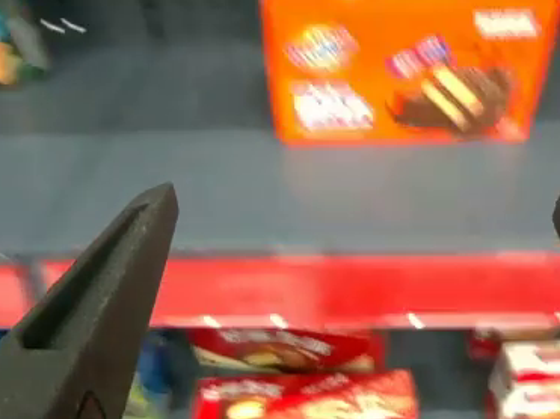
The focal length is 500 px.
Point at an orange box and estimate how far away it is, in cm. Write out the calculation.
Pixel: (408, 56)
Endpoints: (266, 58), (550, 55)
Size in the image = sqrt((550 - 266)^2 + (58 - 55)^2) = 284 px
True size ≈ 18.2 cm
Depth = focal length * true size / size in the image = 500 * 18.2 / 284 = 32.0 cm
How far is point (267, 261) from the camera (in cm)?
28.3
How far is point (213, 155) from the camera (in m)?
0.350
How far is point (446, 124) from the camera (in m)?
0.351
